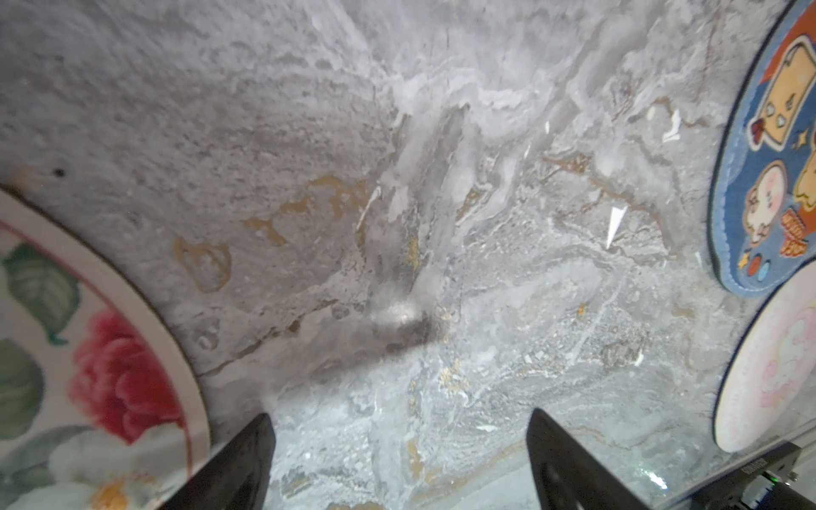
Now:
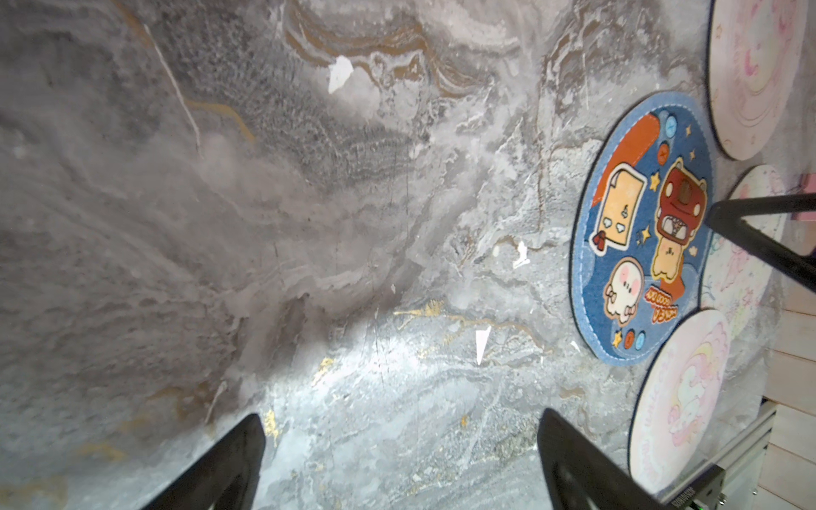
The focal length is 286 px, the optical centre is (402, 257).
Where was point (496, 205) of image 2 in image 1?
[663, 53]
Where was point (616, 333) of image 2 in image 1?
[745, 252]
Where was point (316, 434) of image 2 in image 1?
[450, 277]
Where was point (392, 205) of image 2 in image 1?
[565, 18]
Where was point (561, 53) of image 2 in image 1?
out of view
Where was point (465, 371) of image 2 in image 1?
[593, 252]
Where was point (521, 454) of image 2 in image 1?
[623, 366]
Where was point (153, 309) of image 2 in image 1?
[327, 75]
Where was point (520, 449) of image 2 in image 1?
[624, 360]
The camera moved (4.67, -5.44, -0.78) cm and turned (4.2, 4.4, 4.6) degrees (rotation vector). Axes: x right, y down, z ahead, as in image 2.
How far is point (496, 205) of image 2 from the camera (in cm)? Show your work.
In image 1: (663, 53)
Lens distortion: small, but non-square pixels can throw off triangulation
Depth by eye: about 13.9 cm
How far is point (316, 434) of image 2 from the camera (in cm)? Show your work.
In image 1: (450, 277)
Lens distortion: small, but non-square pixels can throw off triangulation
Depth by eye: about 11.8 cm
